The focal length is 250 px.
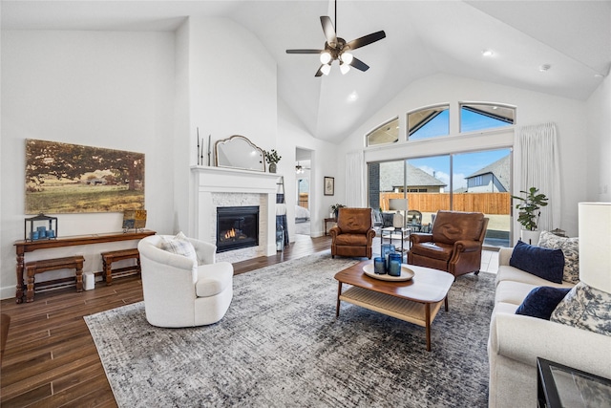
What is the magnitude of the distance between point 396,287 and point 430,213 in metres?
5.28

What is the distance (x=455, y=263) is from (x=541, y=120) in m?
3.94

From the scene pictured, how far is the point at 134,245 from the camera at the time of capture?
3891 mm

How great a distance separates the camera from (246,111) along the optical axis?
4848 millimetres

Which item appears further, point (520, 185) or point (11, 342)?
point (520, 185)

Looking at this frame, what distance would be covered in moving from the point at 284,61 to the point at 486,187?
17.9 feet

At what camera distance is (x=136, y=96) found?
3.91 meters

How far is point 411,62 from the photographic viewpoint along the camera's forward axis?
5980 millimetres

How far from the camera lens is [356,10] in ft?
14.7

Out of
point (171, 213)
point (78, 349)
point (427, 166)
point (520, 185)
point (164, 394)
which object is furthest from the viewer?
point (427, 166)

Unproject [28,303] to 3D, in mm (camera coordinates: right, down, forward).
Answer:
(-3081, 1103, 2764)

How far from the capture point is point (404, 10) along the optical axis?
4391 mm

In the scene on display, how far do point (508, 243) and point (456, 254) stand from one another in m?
3.18

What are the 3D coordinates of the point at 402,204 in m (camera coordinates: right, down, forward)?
(1.99, 0.02, 5.10)

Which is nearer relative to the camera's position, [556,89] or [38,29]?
[38,29]

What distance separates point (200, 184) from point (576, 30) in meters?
5.29

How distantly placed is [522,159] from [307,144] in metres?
5.00

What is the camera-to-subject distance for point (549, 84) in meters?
4.49

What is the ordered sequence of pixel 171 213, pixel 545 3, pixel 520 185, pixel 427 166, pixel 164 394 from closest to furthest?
1. pixel 164 394
2. pixel 545 3
3. pixel 171 213
4. pixel 520 185
5. pixel 427 166

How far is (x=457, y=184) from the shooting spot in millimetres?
6273

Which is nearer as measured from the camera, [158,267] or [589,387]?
[589,387]

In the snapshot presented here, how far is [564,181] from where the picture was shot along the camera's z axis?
15.7 feet

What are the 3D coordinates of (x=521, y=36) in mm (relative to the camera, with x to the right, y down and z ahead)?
(3052, -2358, 3512)
